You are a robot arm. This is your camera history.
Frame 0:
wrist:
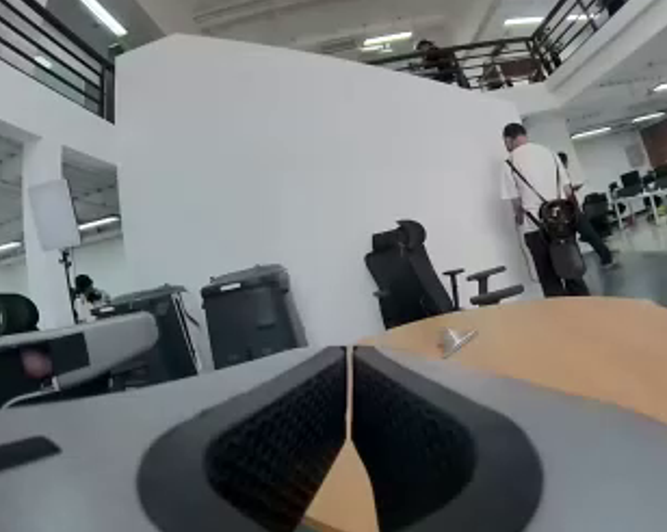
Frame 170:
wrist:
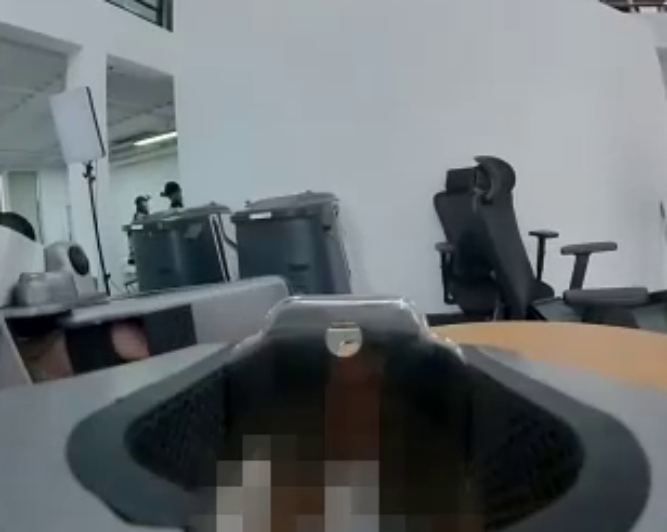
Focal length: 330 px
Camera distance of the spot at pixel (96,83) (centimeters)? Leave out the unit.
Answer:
189
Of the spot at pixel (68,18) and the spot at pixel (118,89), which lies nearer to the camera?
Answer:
spot at pixel (68,18)
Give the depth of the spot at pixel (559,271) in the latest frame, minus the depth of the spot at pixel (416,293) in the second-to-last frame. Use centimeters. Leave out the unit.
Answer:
-61
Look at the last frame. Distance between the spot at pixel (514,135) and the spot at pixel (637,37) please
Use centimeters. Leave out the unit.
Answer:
132
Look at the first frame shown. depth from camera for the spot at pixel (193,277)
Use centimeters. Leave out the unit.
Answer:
287
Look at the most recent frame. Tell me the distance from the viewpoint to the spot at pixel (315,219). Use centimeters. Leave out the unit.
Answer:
175
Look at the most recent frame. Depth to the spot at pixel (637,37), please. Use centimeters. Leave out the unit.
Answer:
146
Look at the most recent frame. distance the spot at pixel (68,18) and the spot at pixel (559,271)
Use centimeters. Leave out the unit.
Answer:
395
